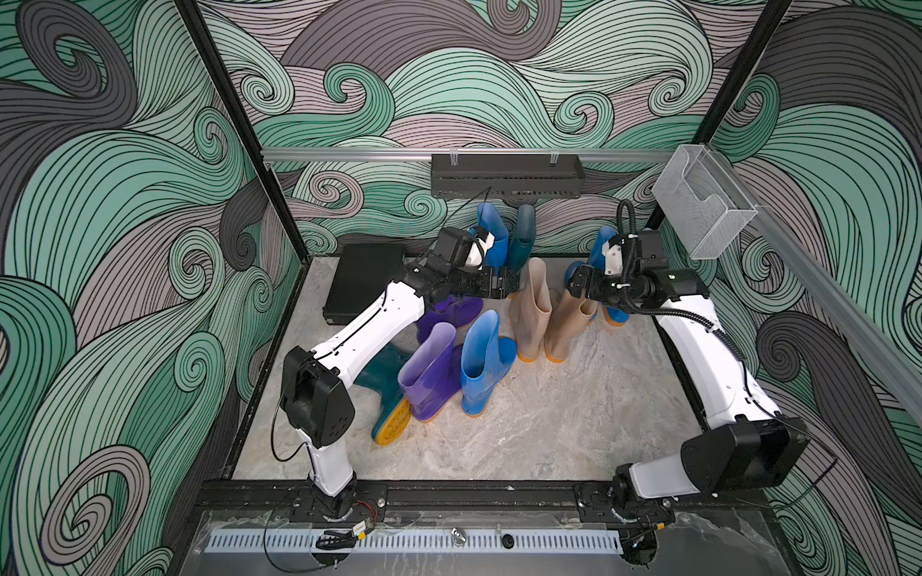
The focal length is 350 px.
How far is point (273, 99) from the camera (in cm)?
87.5
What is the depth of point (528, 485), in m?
0.779
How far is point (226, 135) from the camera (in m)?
0.865
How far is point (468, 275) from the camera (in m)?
0.685
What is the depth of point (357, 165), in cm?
102.1
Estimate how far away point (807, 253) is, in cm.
66.4
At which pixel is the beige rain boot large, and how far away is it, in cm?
(528, 320), 81.5 cm
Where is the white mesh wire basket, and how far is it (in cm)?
(700, 198), 80.4 cm
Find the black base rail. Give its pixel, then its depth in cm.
(218, 501), 75.9 cm
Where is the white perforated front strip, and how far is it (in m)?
(520, 541), 0.710 m
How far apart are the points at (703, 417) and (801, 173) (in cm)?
61.2
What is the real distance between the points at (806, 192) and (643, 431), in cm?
60.6
